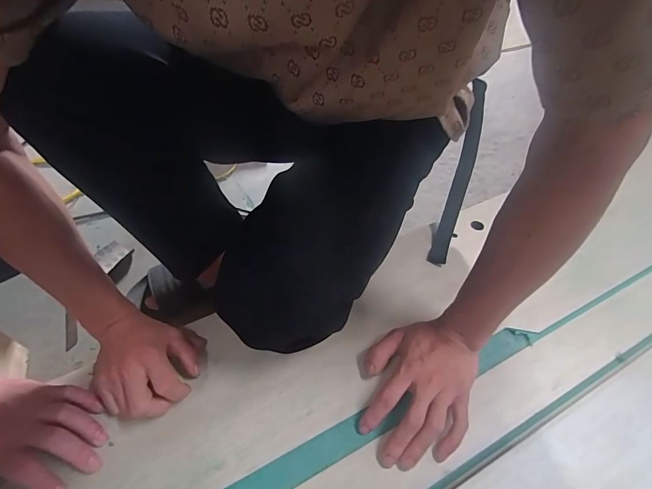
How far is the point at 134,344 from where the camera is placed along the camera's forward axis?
380 millimetres

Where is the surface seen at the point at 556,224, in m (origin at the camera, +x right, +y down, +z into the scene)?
(0.185, -0.016, 0.282)

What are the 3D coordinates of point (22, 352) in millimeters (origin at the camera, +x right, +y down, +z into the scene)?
(-499, 177, 578)

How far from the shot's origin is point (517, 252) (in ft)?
1.049

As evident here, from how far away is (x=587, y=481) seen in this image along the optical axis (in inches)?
12.37

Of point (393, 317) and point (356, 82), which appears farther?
point (393, 317)

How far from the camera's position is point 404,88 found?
29.5 cm

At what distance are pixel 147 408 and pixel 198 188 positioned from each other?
278 mm

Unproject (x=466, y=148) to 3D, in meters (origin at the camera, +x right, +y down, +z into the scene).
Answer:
(0.217, -0.147, 0.541)

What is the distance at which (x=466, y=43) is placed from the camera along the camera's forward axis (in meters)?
0.243

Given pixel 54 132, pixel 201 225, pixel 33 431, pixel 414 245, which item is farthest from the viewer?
pixel 414 245

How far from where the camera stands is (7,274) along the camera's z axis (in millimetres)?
567

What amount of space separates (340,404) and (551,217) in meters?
0.280

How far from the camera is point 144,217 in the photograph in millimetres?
452

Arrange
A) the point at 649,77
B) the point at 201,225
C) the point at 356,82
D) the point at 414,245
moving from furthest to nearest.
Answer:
the point at 414,245
the point at 201,225
the point at 356,82
the point at 649,77

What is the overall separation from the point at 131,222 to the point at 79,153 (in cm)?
9.5

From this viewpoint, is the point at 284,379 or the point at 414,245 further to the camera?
the point at 414,245

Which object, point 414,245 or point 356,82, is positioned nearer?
point 356,82

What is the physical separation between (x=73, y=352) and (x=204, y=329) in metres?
0.316

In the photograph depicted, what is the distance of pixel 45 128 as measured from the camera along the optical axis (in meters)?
0.363

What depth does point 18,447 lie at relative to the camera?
32.6 cm

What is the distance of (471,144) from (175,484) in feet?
1.868

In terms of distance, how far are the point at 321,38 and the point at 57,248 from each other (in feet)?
1.090
